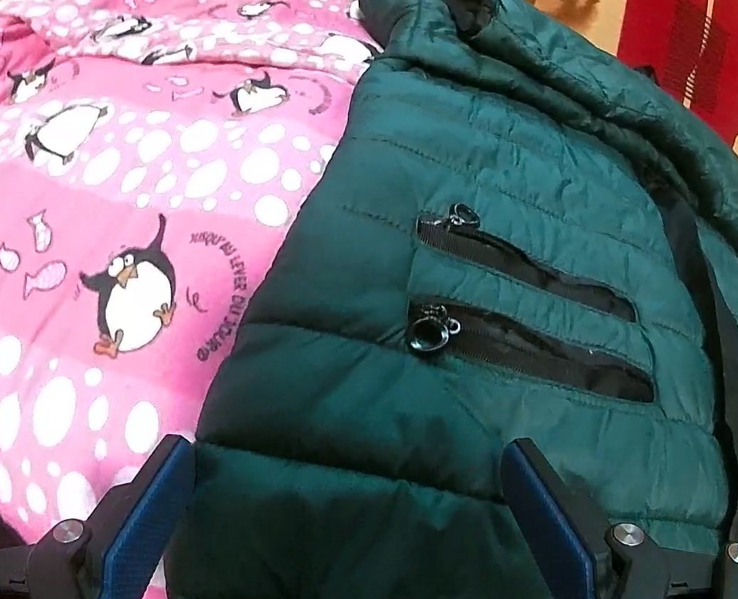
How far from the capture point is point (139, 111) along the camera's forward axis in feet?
0.699

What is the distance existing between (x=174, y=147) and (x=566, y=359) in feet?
0.663

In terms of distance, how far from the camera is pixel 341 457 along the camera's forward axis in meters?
0.116

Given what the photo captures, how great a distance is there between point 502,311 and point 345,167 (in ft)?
0.281

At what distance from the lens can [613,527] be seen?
0.071 m

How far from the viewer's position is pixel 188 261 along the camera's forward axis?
0.160 meters

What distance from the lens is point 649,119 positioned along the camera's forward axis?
10.19 inches

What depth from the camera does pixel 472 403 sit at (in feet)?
0.438

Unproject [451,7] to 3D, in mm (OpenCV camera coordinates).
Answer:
(64, -222, 277)

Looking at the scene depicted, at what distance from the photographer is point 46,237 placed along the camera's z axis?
15.7 centimetres

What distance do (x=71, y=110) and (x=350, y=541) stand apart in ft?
0.859

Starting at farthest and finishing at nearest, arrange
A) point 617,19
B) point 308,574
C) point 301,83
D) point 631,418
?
point 617,19
point 301,83
point 631,418
point 308,574

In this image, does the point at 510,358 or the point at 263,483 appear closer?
the point at 263,483

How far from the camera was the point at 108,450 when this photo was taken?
0.124m

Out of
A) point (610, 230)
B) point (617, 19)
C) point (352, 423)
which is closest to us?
point (352, 423)

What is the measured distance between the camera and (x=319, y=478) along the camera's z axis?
0.366ft

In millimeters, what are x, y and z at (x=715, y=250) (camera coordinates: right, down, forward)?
(273, -44, 267)

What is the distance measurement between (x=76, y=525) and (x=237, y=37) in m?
0.302

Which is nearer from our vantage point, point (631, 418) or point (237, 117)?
point (631, 418)

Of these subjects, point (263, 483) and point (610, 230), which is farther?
point (610, 230)

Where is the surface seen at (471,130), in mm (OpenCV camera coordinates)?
(56, -93, 224)

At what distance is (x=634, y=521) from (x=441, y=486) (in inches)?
3.05

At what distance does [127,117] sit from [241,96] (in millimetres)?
68
